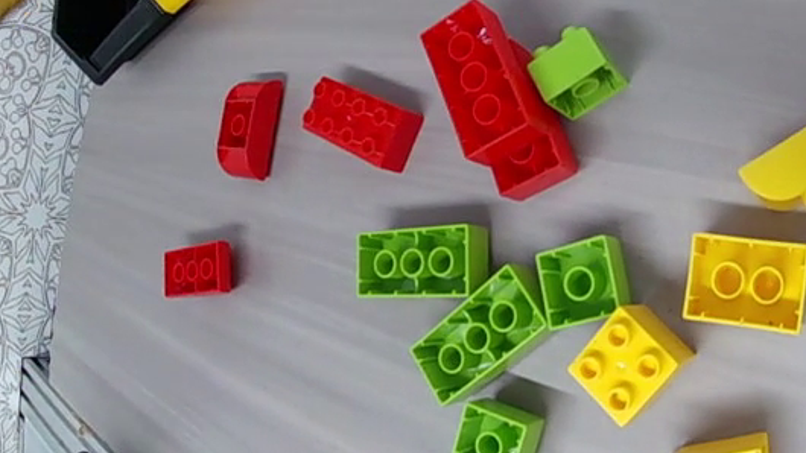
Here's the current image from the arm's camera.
Q1. If this photo were printed on thin paper and viewed through the back against a light, would the green brick at (412, 260) appear to the left or right of the yellow lego at (633, 356)?
A. left B. right
A1. B

Q2. Sweeping the green brick at (412, 260) farther from the yellow lego at (633, 356): fingers go on which side of the green brick at (412, 260), right or left, in the camera view?
A. right B. left
A2. A

